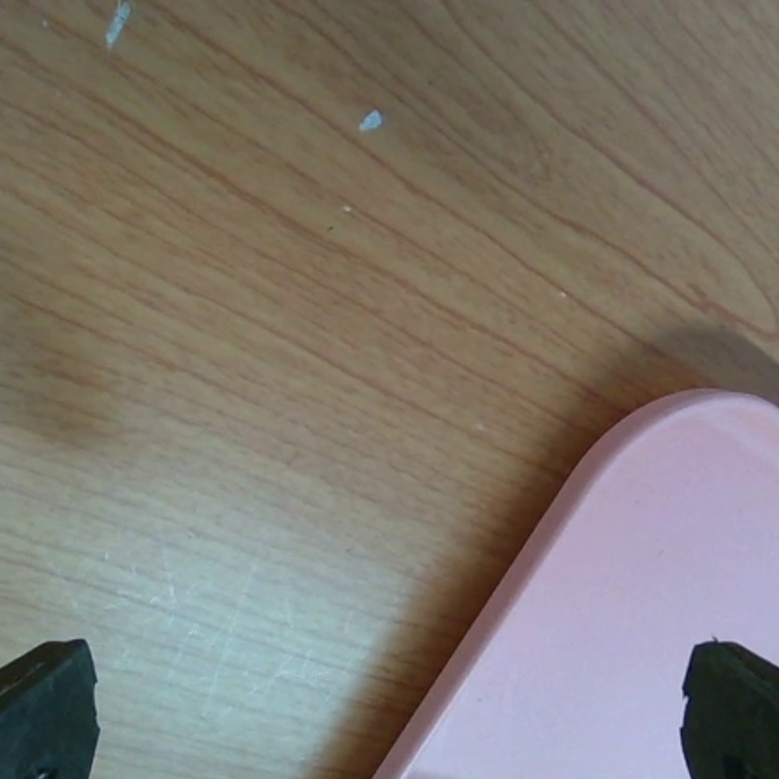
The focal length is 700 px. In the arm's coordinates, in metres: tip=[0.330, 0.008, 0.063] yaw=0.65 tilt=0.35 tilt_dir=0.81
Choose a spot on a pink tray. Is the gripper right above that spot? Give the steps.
Pink tray: at (751, 609)
Spot straight below the gripper: (304, 516)
Error right in the image: about 0.123 m
Error up in the image: about -0.050 m
Image right, in the arm's axes = (cos(yaw), sin(yaw)) = (cos(0.65), sin(0.65)) = (0.796, 0.605)
Image up, in the arm's axes = (-sin(yaw), cos(yaw)) = (-0.605, 0.796)
Move = error right * image right + error up * image up = 0.123 * (0.796, 0.605) + (-0.050) * (-0.605, 0.796) = (0.128, 0.035) m
New position = tip + move = (0.330, 0.008) + (0.128, 0.035) = (0.458, 0.043) m
Length of the move = sqrt(0.128^2 + 0.035^2) = 0.133 m
Lined up (within 0.02 m)? 0.133 >= 0.02, so no
